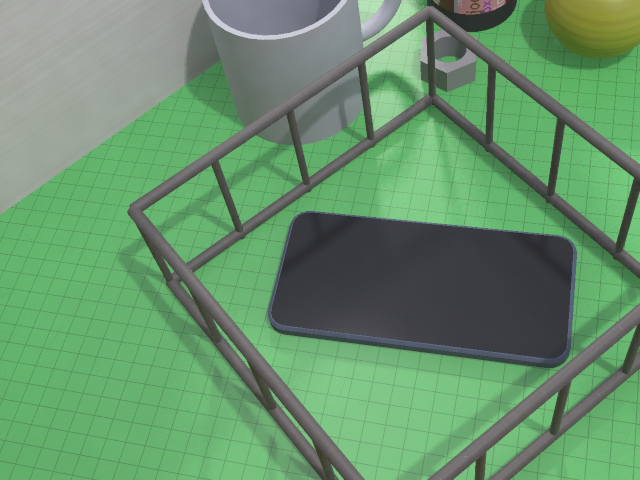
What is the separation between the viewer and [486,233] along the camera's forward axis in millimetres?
481

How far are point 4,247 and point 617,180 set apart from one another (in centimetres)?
34.4

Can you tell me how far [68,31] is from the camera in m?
0.49

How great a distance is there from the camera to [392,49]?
56.9 cm

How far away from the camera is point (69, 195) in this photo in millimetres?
540

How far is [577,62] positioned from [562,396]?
0.24m

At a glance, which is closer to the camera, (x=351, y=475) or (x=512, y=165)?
(x=351, y=475)

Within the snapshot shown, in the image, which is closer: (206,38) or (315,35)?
(315,35)

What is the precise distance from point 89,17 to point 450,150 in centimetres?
21.1

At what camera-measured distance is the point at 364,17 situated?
1.925 ft

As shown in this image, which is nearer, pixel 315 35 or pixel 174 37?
pixel 315 35

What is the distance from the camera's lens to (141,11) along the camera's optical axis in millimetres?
515

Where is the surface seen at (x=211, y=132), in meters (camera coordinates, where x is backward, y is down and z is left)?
(-0.552, -0.064, 0.065)

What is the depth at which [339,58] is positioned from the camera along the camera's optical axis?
0.49 metres

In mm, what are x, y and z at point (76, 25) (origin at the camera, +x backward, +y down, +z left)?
(-491, -114, 130)

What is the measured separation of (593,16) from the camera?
1.648 ft

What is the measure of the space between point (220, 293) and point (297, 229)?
5.4cm
